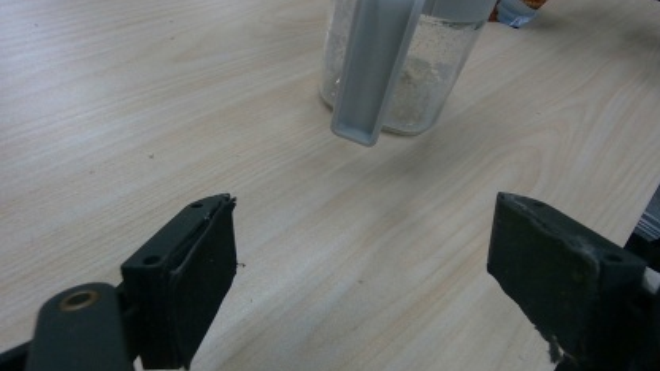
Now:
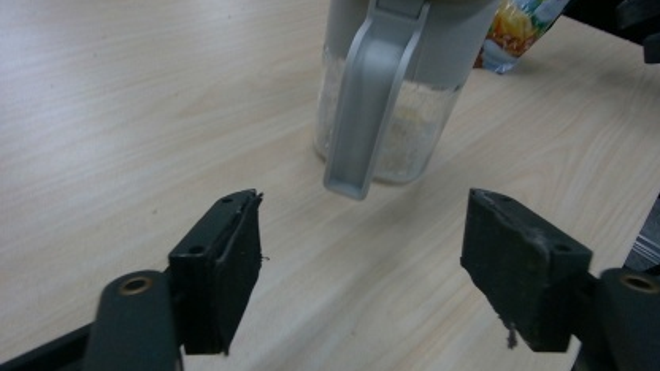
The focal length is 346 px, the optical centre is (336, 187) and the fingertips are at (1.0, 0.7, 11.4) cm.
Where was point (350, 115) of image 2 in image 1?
[363, 51]
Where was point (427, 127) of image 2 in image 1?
[443, 70]
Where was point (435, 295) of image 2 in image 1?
[446, 247]
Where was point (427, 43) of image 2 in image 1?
out of view
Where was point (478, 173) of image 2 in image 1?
[491, 127]
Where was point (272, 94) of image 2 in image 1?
[275, 40]
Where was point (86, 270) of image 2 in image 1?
[80, 213]
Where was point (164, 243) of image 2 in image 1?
[161, 189]
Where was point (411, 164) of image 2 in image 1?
[422, 115]
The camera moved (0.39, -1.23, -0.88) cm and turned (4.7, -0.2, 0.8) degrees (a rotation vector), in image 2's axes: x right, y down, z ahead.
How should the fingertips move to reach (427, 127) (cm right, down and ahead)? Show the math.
Match in image 1: (443, 70)
Lens distortion: small
Without the rotation = (443, 70) rotated by (-4.7, 0.2, -0.8) degrees = (440, 99)
Parallax in y = 99 - 127 = -28 px
Pixels from centre = 99 - 187 = -88 px
Depth = (focal length × move down - pixels from centre × move ahead) / parallax = (346 × (-1.23) - (-88) × (-0.88)) / (-28) = (-425.58 - 77.44) / (-28) = -503.02 / (-28) = 18.0 cm
Right of the camera = (x - centre x) × depth / focal length = (427 - 336) × 18.0 / 346 = 4.7 cm
Down from the camera = (y - centre y) × depth / focal length = (127 - 187) × 18.0 / 346 = -3.1 cm
From the fingertips = (right, down, depth) - fingertips = (4.7, -3.1, 18.0) - (1.0, 0.7, 11.4) = (3.7, -3.8, 6.6) cm
Between the fingers? no
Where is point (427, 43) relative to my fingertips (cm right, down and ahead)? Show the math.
Match in image 1: out of view, so can't triangulate
Estimated depth ≈ 15.4 cm
Right of the camera = (x - centre x) × depth / focal length = (427 - 336) × 15.4 / 346 = 4.1 cm
Down from the camera = (y - centre y) × depth / focal length = (43 - 187) × 15.4 / 346 = -6.4 cm
From the fingertips = (right, down, depth) - fingertips = (4.1, -6.4, 15.4) - (1.0, 0.7, 11.4) = (3.1, -7.1, 4.0) cm
Between the fingers? no
